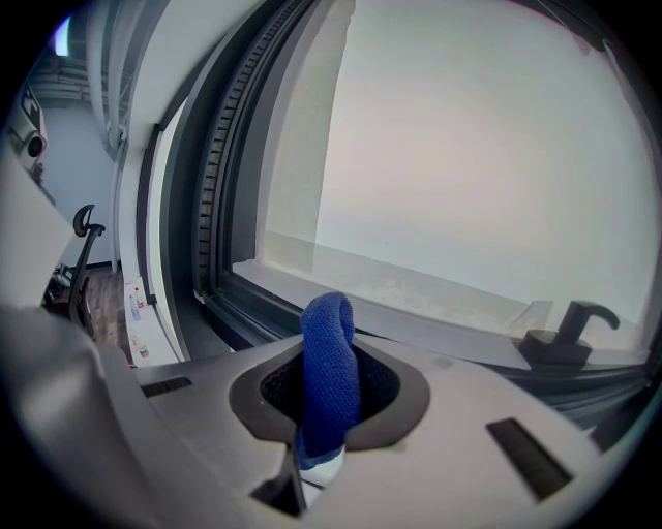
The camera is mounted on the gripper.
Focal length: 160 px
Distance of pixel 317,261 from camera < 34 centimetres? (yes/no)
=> yes
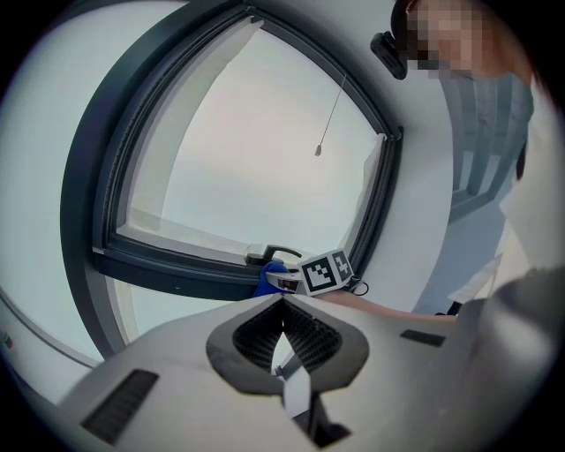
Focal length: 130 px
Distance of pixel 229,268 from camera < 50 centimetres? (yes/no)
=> yes
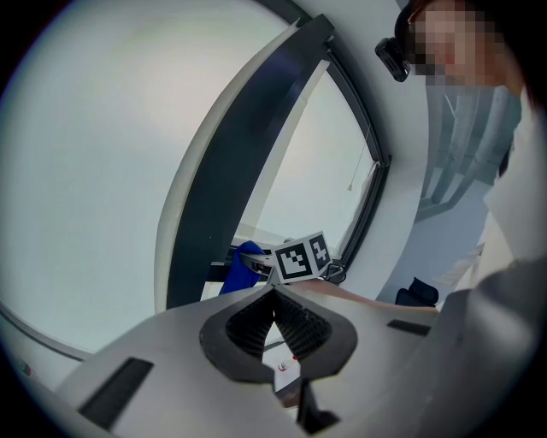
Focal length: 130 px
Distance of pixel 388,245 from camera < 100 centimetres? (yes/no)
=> yes
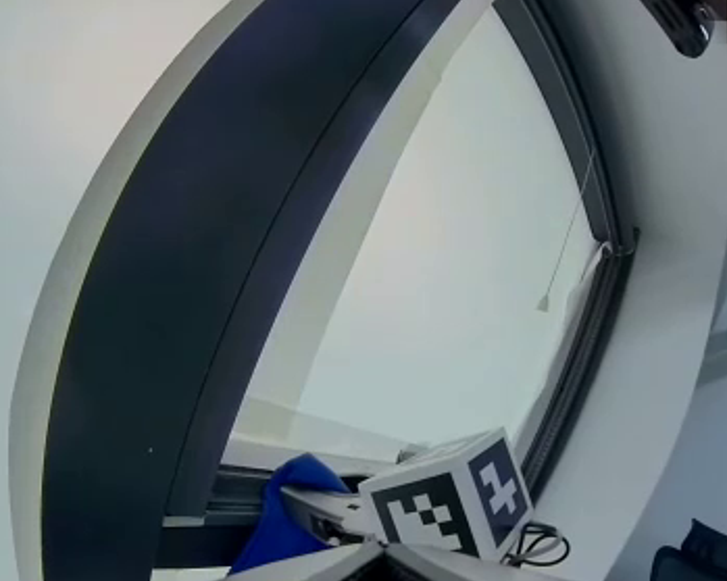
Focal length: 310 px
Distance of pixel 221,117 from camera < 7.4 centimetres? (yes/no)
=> no
